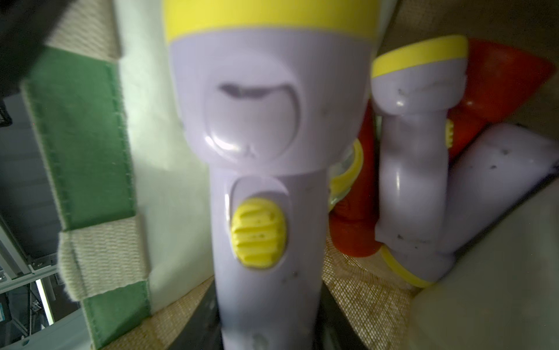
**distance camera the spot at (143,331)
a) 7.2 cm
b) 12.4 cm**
b

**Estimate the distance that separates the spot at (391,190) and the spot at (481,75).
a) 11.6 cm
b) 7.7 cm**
b

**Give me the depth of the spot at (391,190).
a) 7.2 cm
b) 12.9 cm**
b

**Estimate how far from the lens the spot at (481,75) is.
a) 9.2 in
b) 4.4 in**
b

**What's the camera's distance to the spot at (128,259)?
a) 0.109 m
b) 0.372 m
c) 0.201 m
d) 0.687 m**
a

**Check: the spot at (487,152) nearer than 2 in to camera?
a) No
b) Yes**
a

